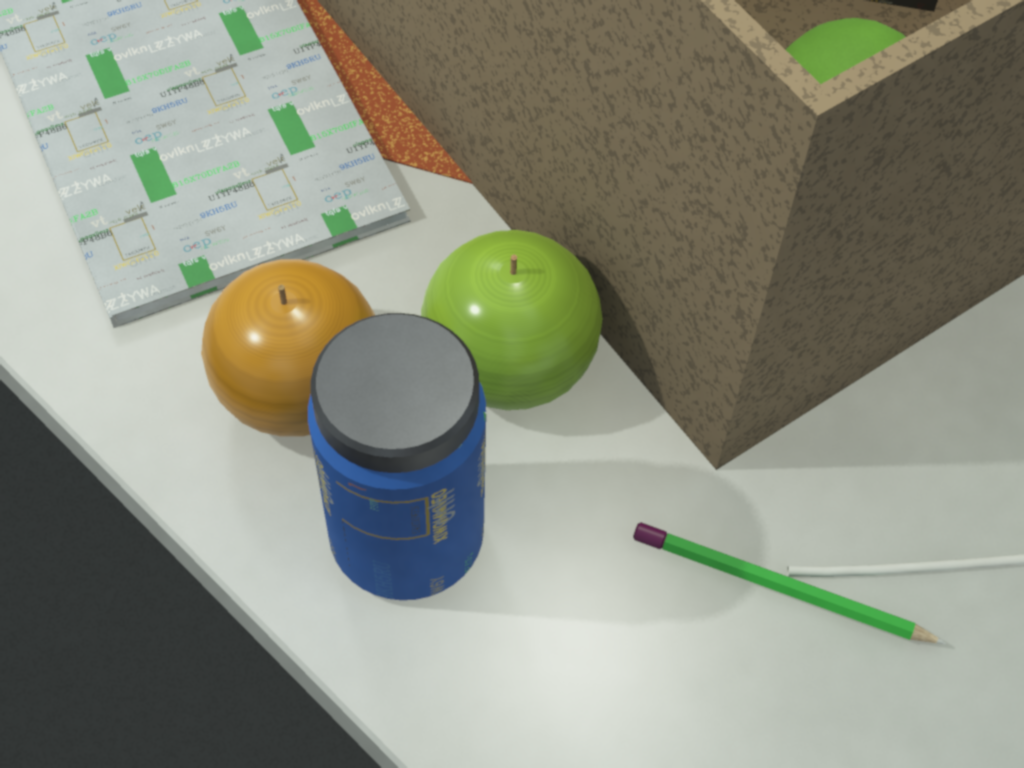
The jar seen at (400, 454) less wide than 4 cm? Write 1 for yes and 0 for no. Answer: 0
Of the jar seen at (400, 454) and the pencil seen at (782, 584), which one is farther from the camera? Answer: The pencil
